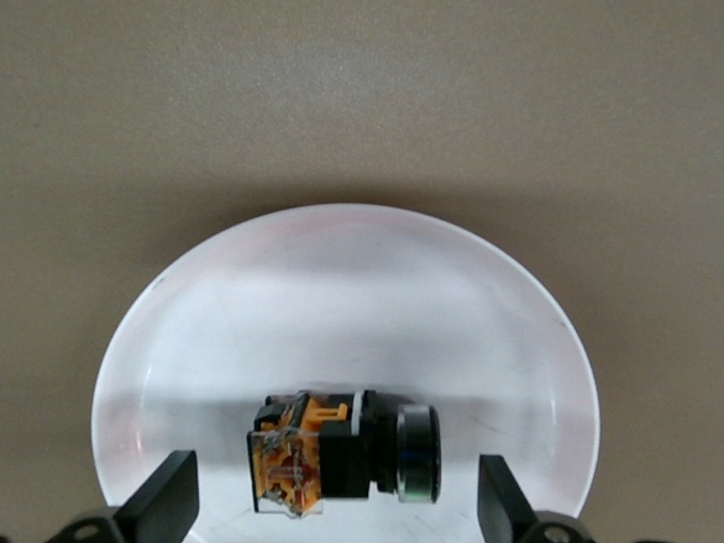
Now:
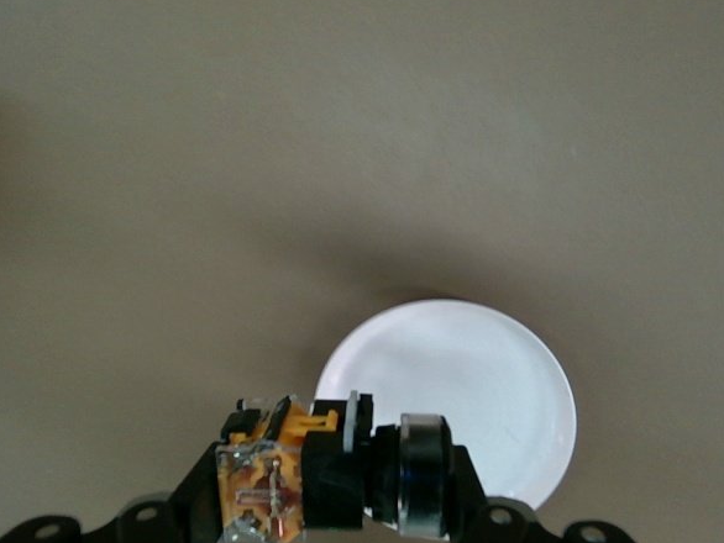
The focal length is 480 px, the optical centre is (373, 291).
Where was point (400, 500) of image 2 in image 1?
moved
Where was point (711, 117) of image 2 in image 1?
out of view
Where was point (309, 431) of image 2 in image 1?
moved
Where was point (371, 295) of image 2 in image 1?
[140, 257]
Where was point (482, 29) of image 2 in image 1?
out of view
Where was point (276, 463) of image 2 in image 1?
moved
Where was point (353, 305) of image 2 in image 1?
[116, 286]
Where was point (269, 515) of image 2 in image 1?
moved
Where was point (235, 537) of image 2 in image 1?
moved
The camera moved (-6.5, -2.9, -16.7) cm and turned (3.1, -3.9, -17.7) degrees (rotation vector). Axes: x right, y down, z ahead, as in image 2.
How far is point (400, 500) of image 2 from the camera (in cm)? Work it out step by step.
In image 1: it moved, so can't triangulate
Estimated depth ~ 13.1 cm
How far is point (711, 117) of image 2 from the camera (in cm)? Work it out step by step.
In image 1: out of view, so can't triangulate
Estimated depth ~ 29.9 cm
